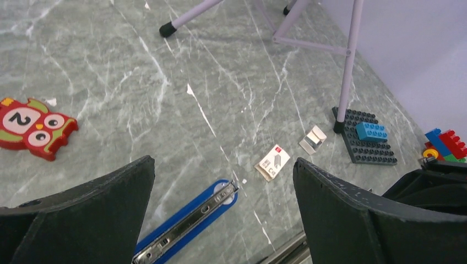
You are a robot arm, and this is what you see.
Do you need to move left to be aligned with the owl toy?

Yes

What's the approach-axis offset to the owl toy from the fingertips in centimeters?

The forward offset of the owl toy from the gripper's fingertips along the gripper's pointing direction is 7.3 centimetres.

